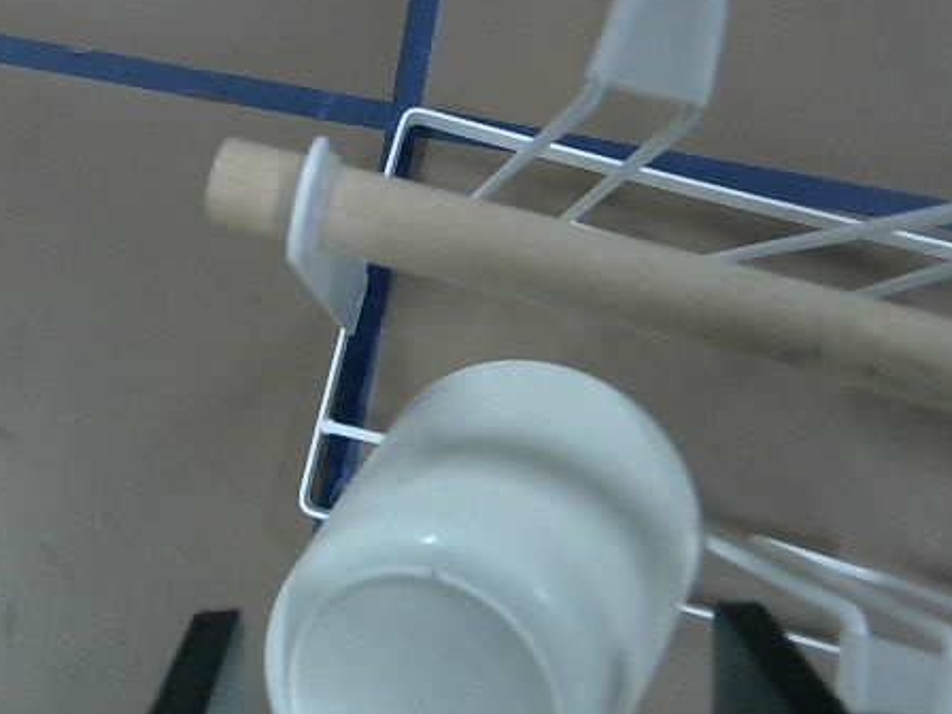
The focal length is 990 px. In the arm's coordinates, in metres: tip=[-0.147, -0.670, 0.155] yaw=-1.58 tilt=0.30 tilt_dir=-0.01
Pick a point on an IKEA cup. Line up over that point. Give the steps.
IKEA cup: at (502, 528)
Where the gripper would land: (474, 646)
Gap right in the picture: about 0.006 m
Gap up in the picture: about 0.018 m
Picture right, in the arm's axes = (cos(yaw), sin(yaw)) = (cos(-1.58), sin(-1.58)) = (-0.009, -1.000)
Picture up, in the arm's axes = (-sin(yaw), cos(yaw)) = (1.000, -0.009)
Move = gap right * picture right + gap up * picture up = 0.006 * (-0.009, -1.000) + 0.018 * (1.000, -0.009) = (0.018, -0.006) m
New position = tip + move = (-0.147, -0.670) + (0.018, -0.006) = (-0.129, -0.676) m
Length of the move = sqrt(0.018^2 + (-0.006)^2) = 0.019 m
Lined up already (within 0.02 m)? 0.019 < 0.02, so yes
